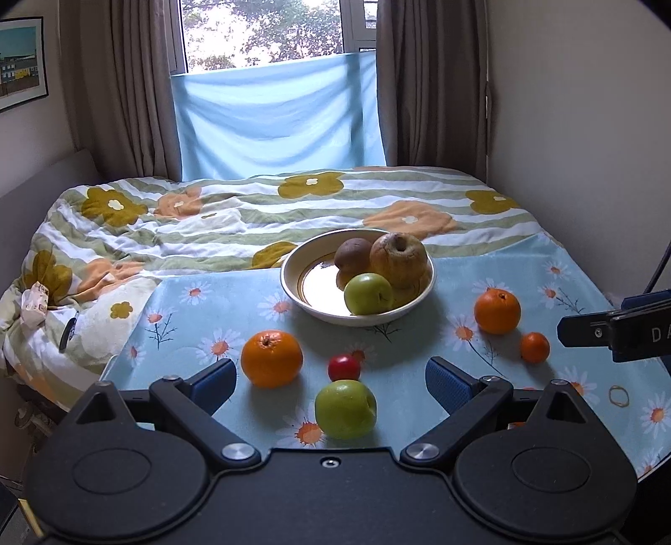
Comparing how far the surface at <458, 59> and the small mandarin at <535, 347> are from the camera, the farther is the surface at <458, 59>.
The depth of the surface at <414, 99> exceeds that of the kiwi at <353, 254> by 871 millimetres.
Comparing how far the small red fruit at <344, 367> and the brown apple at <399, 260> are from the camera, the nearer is the small red fruit.
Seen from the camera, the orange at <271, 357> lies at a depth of 284 millimetres.
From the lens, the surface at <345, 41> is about 1235 millimetres away.
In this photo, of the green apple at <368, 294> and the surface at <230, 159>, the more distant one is the surface at <230, 159>.
